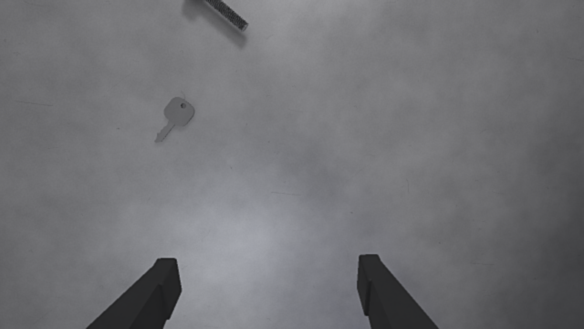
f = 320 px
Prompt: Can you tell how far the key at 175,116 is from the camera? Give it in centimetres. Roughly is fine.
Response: Approx. 24 cm.

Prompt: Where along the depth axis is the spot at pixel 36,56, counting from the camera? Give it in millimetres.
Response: Approx. 227 mm.

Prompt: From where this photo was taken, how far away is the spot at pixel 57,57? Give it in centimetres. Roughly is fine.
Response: Approx. 23 cm.

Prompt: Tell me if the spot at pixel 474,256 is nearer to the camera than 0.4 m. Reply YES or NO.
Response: YES.

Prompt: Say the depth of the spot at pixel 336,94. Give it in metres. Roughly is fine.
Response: Approx. 0.26 m.

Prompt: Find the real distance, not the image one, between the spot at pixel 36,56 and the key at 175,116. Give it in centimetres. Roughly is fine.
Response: Approx. 10 cm.

